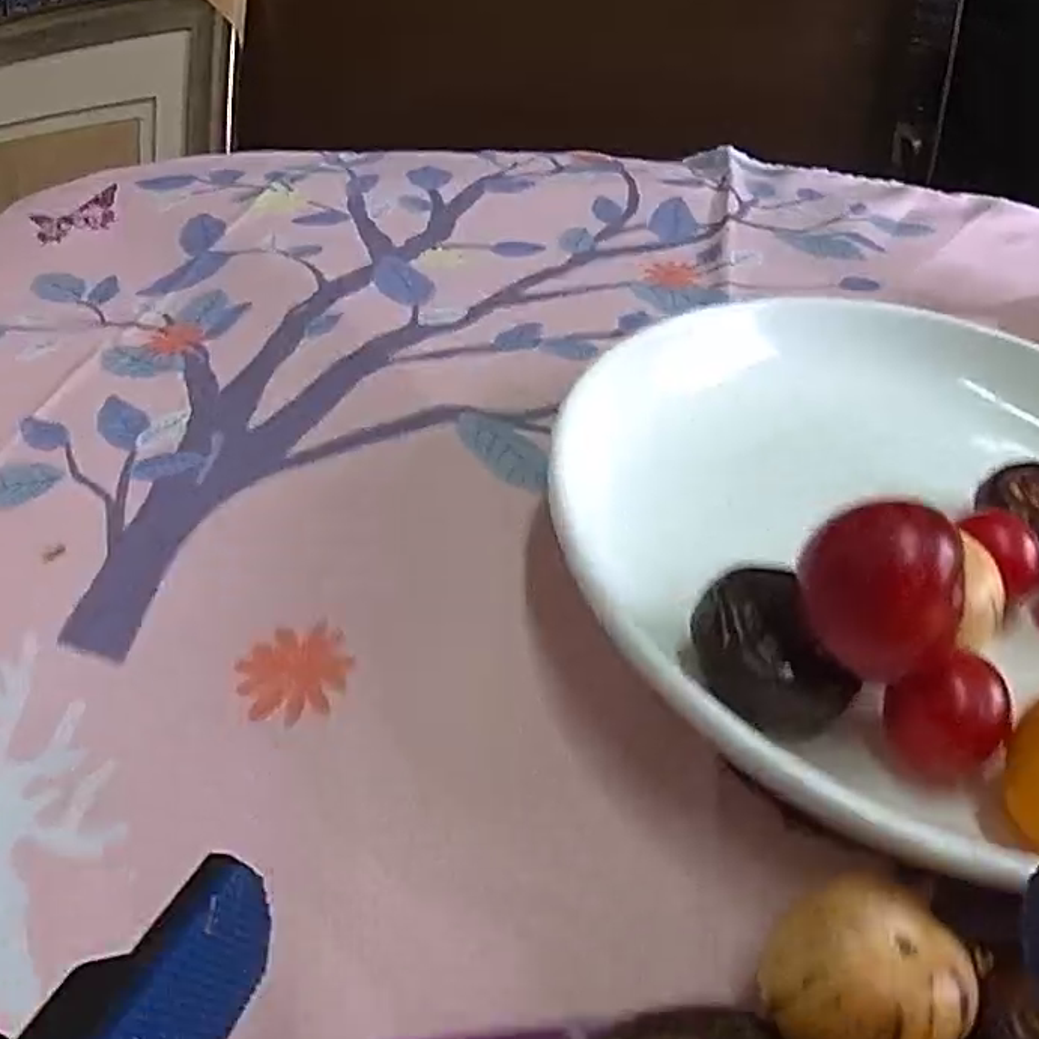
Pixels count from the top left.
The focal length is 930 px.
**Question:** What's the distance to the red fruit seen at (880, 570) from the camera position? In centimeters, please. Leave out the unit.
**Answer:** 18.1

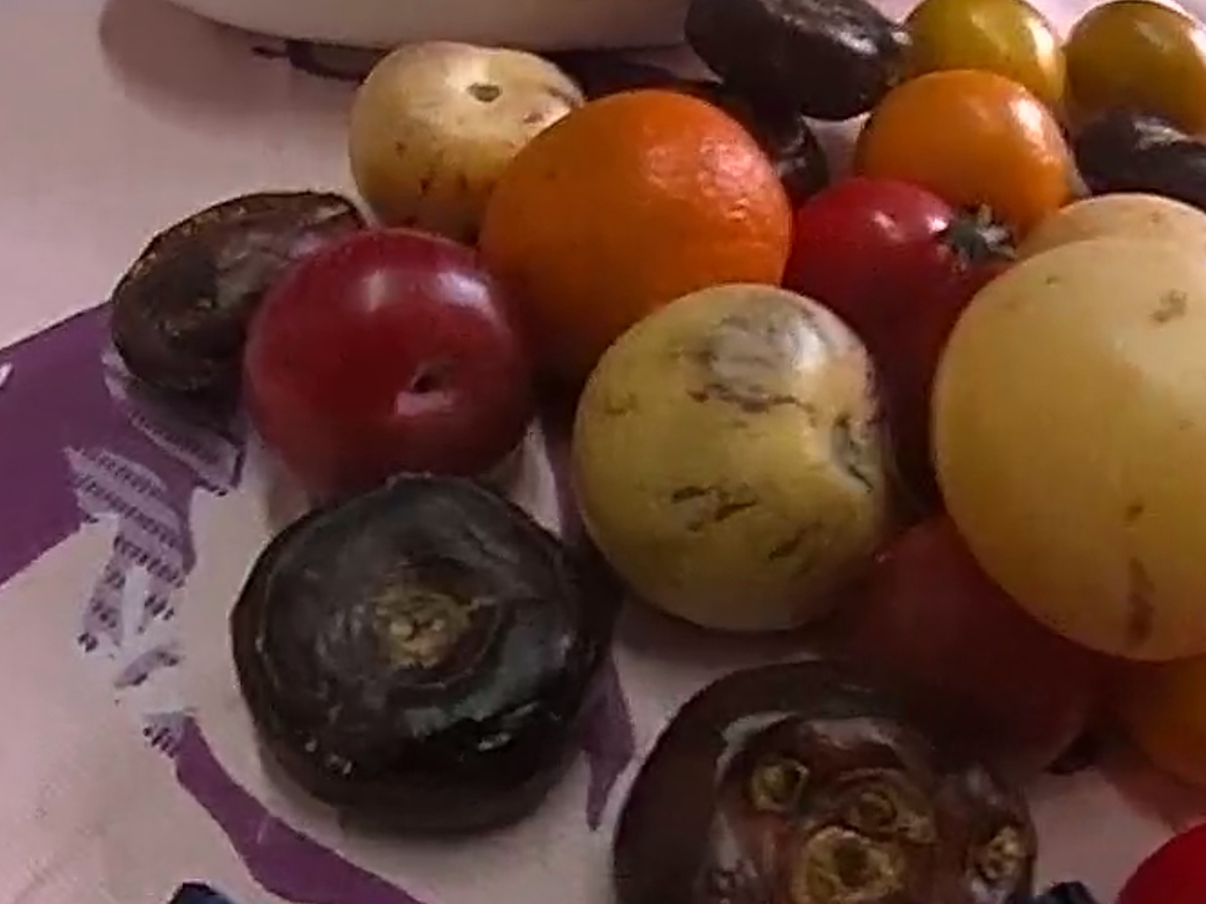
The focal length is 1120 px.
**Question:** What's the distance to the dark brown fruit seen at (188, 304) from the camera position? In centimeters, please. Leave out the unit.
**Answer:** 14.6

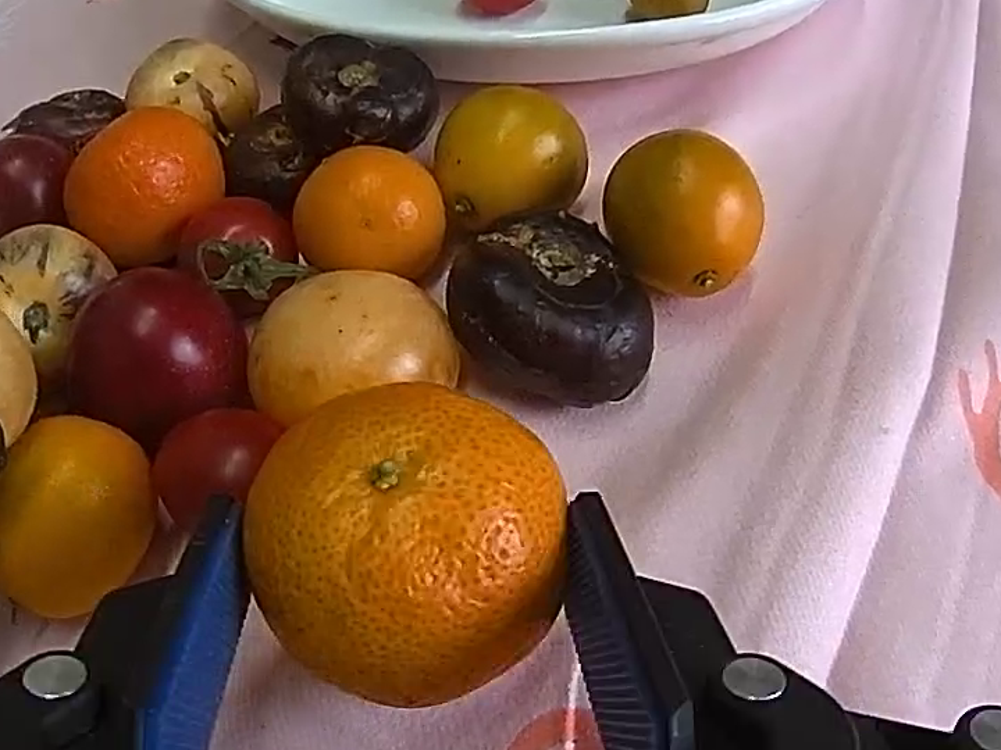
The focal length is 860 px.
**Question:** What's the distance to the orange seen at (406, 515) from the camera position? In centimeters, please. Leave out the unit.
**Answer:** 10.3

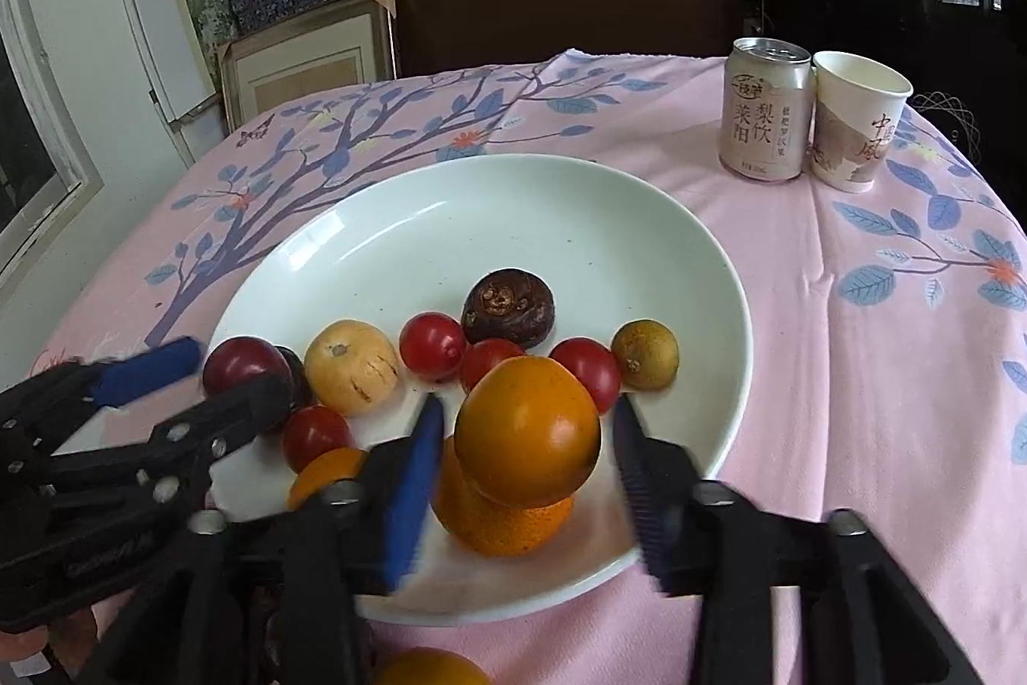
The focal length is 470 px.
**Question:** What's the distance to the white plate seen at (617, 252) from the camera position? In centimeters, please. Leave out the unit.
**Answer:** 24.1

